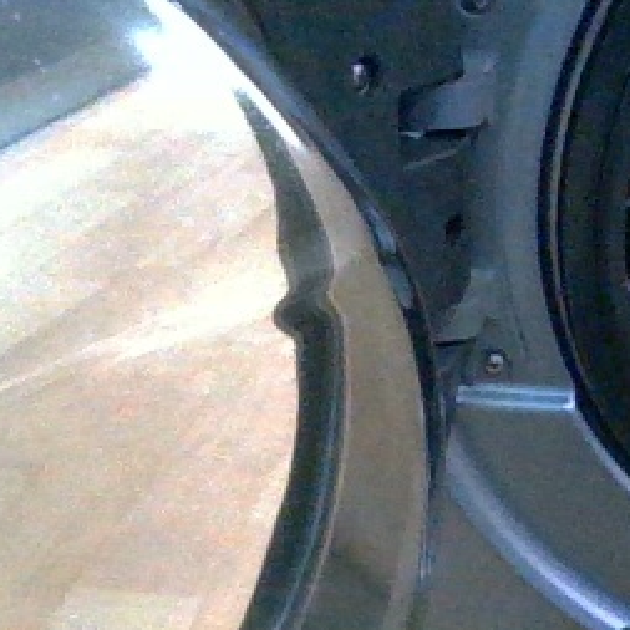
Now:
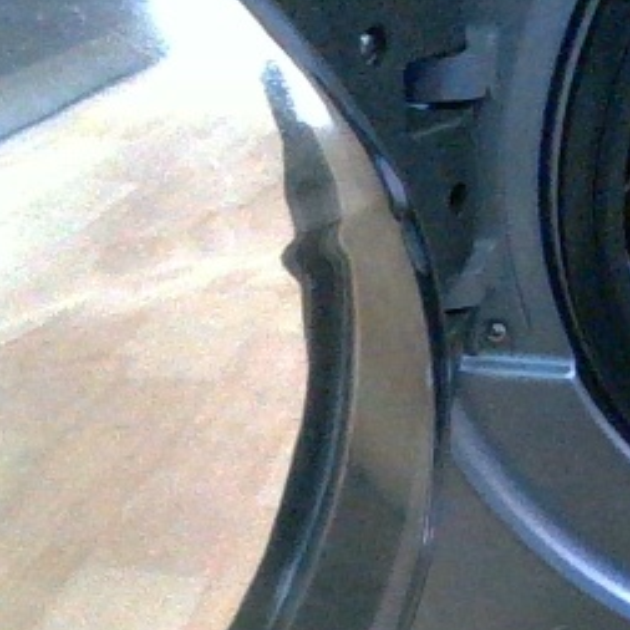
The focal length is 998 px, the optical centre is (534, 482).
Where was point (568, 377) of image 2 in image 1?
[567, 408]
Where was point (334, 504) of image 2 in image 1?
[325, 549]
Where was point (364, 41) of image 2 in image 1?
[356, 70]
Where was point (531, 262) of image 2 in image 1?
[530, 292]
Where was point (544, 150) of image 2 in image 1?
[543, 178]
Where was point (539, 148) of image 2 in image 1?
[537, 175]
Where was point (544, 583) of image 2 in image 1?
[542, 616]
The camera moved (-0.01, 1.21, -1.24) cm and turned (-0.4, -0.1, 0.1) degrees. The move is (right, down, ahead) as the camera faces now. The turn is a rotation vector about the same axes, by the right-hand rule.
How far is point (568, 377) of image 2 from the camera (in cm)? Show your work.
In image 1: (567, 408)
Lens distortion: small
Corrected for the turn = (567, 408) rotated by (0.4, 0.1, -0.1) degrees = (569, 401)
Parallax in y = 401 − 377 = 24 px
Pixels from centre = 401 − 482 = -81 px
Depth = (focal length × move down − pixels from centre × move ahead) / parallax = (998 × 1.21 − (-81) × (-1.24)) / 24 = (1207.58 − 100.44) / 24 = 1107.14 / 24 = 46.1 cm
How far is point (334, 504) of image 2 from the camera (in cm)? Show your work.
In image 1: (325, 549)
Lens distortion: small
Corrected for the turn = (325, 549) rotated by (0.4, 0.1, -0.1) degrees = (327, 542)
Parallax in y = 542 − 504 = 38 px
Pixels from centre = 542 − 482 = 60 px
Depth = (focal length × move down − pixels from centre × move ahead) / parallax = (998 × 1.21 − 60 × (-1.24)) / 38 = (1207.58 − (-74.4)) / 38 = 1281.98 / 38 = 33.7 cm
